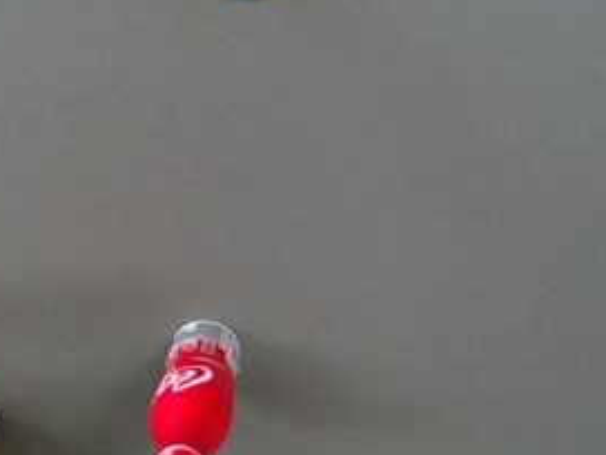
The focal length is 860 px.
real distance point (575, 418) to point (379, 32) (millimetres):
326
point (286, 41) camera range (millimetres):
587
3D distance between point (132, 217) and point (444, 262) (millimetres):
227
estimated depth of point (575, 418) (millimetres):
658
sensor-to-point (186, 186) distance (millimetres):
611
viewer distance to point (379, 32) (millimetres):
586
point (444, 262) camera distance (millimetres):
627
